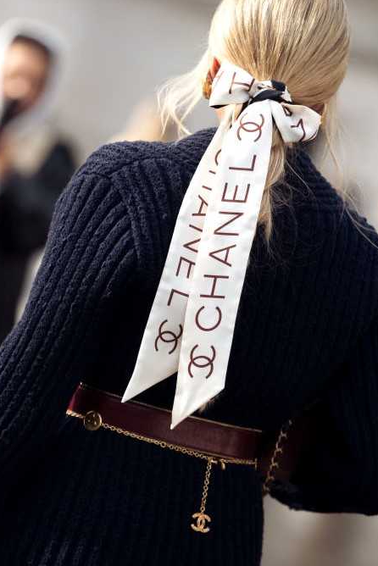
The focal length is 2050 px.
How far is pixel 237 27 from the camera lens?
11.2ft

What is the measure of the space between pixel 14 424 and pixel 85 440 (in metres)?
0.18

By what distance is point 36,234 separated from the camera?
961cm

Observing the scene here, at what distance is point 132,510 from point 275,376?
340 millimetres

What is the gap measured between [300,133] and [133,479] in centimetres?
64

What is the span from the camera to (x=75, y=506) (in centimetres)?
324

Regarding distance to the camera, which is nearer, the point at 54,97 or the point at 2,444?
the point at 2,444

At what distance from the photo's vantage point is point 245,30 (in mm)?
3377

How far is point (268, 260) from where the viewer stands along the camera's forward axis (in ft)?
11.1

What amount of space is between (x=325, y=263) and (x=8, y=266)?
6.39 metres

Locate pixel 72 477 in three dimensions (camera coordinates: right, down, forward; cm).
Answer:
(-19, 31, 327)

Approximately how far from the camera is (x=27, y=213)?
9540 millimetres

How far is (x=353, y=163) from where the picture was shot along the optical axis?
3.84m

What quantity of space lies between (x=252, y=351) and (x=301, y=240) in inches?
8.2

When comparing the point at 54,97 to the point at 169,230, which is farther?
the point at 54,97

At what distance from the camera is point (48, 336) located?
10.5 ft

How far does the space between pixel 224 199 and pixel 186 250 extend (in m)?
0.11

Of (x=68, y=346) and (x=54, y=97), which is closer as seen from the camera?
(x=68, y=346)

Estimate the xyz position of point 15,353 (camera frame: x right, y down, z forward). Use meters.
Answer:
(-0.27, 0.11, 3.23)

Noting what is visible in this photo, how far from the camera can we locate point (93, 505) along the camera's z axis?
10.6 ft

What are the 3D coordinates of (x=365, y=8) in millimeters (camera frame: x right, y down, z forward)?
(2137, -3326, 24845)
